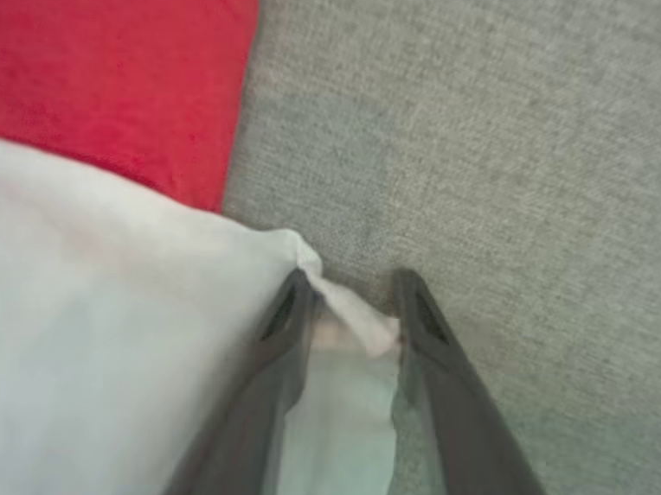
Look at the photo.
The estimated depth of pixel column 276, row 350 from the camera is eight centimetres.
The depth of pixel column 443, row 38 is eight centimetres.
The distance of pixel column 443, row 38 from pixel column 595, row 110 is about three centimetres.
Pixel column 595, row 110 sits nine centimetres from the camera.
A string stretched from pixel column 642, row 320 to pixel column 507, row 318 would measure three centimetres.
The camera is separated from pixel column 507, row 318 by ten centimetres.
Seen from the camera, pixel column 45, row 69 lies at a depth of eight centimetres.
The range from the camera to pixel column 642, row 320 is nine centimetres.
